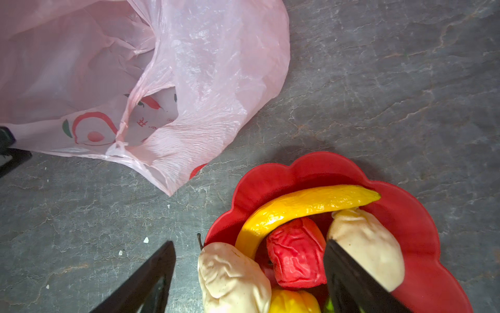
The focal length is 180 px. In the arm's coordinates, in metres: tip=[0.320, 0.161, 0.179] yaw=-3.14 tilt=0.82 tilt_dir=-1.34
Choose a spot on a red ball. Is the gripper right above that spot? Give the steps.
Red ball: pixel (297, 252)
Spot straight below the gripper: (269, 232)
Offset right in the picture ≈ 0.029 m
Offset up in the picture ≈ -0.016 m
Picture right, in the arm's axes = (cos(yaw), sin(yaw)) = (cos(-3.14), sin(-3.14)) = (-1.000, -0.002)
Picture up, in the arm's axes = (-sin(yaw), cos(yaw)) = (0.002, -1.000)
Move = offset right × picture right + offset up × picture up = 0.029 × (-1.000, -0.002) + (-0.016) × (0.002, -1.000) = (-0.029, 0.016) m
New position = tip + move = (0.320, 0.161) + (-0.029, 0.016) = (0.291, 0.177) m
Distance to move = √((-0.029)² + 0.016²) = 0.033 m
Lined up (within 0.02 m)? 0.033 ≥ 0.02, so no
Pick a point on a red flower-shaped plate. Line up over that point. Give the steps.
Red flower-shaped plate: pixel (422, 230)
Spot straight below the gripper: (269, 232)
Offset right in the picture ≈ 0.154 m
Offset up in the picture ≈ 0.003 m
Picture right, in the arm's axes = (cos(yaw), sin(yaw)) = (cos(-3.14), sin(-3.14)) = (-1.000, -0.002)
Picture up, in the arm's axes = (-sin(yaw), cos(yaw)) = (0.002, -1.000)
Move = offset right × picture right + offset up × picture up = 0.154 × (-1.000, -0.002) + 0.003 × (0.002, -1.000) = (-0.154, -0.003) m
New position = tip + move = (0.320, 0.161) + (-0.154, -0.003) = (0.166, 0.158) m
Distance to move = √((-0.154)² + (-0.003)²) = 0.154 m
Lined up before moving (within 0.02 m)? 0.154 ≥ 0.02, so no
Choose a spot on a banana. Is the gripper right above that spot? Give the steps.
Banana: pixel (305, 206)
Spot straight below the gripper: (269, 232)
Offset right in the picture ≈ 0.042 m
Offset up in the picture ≈ 0.026 m
Picture right, in the arm's axes = (cos(yaw), sin(yaw)) = (cos(-3.14), sin(-3.14)) = (-1.000, -0.002)
Picture up, in the arm's axes = (-sin(yaw), cos(yaw)) = (0.002, -1.000)
Move = offset right × picture right + offset up × picture up = 0.042 × (-1.000, -0.002) + 0.026 × (0.002, -1.000) = (-0.042, -0.026) m
New position = tip + move = (0.320, 0.161) + (-0.042, -0.026) = (0.278, 0.135) m
Distance to move = √((-0.042)² + (-0.026)²) = 0.049 m
Lined up (within 0.02 m)? 0.049 ≥ 0.02, so no
